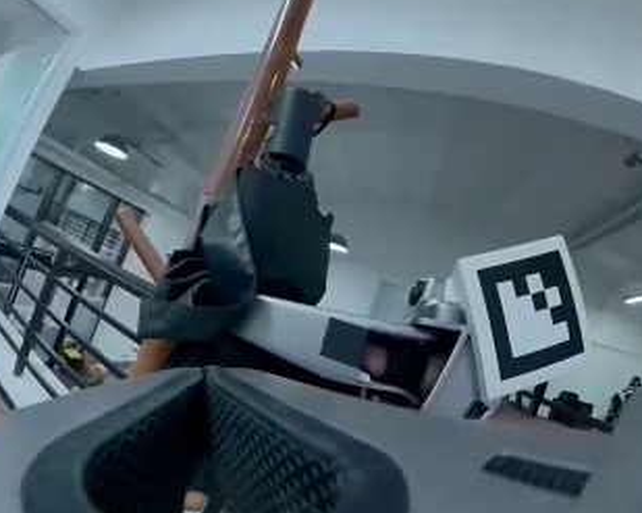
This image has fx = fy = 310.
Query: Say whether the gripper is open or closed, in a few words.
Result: It looks mostly closed.
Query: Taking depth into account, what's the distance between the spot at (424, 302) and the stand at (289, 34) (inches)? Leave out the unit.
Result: 10.4
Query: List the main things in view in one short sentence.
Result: A folded black umbrella, a wooden stand with pegs, a black-and-white square marker, metal railings, ceiling lights and dark textured gripper fingers are in view.
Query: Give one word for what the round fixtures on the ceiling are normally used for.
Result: Lighting
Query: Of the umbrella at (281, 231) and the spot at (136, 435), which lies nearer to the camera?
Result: spot at (136, 435)
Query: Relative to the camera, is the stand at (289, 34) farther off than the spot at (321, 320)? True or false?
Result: True.
